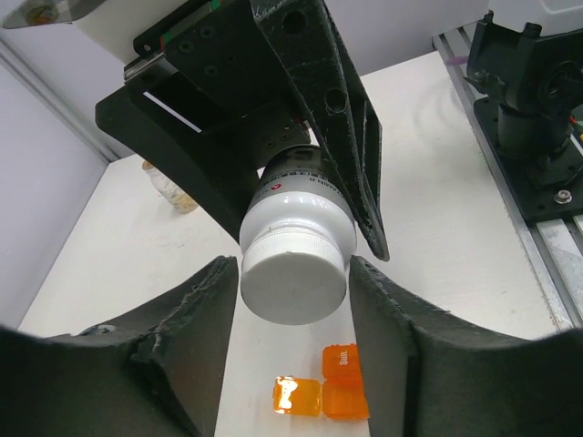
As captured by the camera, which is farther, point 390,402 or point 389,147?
point 389,147

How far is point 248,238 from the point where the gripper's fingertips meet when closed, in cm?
2.2

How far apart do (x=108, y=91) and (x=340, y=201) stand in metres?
0.73

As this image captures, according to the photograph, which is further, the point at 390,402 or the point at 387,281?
the point at 387,281

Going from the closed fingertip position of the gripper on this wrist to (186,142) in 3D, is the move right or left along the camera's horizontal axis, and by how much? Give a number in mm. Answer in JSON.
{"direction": "left", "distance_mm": 47}

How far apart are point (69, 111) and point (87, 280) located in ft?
1.31

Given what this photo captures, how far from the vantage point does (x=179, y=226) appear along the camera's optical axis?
21.62 inches

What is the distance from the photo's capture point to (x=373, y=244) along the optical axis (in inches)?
6.61

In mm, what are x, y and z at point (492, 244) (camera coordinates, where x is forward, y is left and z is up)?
(340, -192, -21)

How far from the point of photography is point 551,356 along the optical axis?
37mm

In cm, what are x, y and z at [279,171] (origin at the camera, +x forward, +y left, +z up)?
(16.6, 0.6, 2.3)

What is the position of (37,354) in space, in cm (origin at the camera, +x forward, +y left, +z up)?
(4.2, 3.0, -1.6)

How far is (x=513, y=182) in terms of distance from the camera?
0.36m

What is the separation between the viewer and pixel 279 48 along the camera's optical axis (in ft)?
0.41

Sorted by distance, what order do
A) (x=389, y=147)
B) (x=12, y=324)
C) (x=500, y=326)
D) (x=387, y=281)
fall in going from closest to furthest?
(x=387, y=281), (x=500, y=326), (x=389, y=147), (x=12, y=324)

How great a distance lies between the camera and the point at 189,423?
0.293 ft

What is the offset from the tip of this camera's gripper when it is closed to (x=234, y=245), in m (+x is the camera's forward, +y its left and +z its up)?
(0.328, 0.077, -0.013)

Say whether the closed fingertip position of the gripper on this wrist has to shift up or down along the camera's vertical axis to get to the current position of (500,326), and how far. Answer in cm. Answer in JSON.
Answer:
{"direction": "down", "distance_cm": 6.9}

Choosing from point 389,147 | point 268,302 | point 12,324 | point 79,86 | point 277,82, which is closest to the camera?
point 268,302

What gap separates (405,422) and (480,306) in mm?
276

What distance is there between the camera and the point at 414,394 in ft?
0.23

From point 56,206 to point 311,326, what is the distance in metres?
0.59

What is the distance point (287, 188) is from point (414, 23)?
0.58 meters

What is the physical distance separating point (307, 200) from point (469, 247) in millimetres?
267

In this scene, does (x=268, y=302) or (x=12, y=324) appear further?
(x=12, y=324)

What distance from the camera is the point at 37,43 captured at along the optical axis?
0.64 meters

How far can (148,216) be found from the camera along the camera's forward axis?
602mm
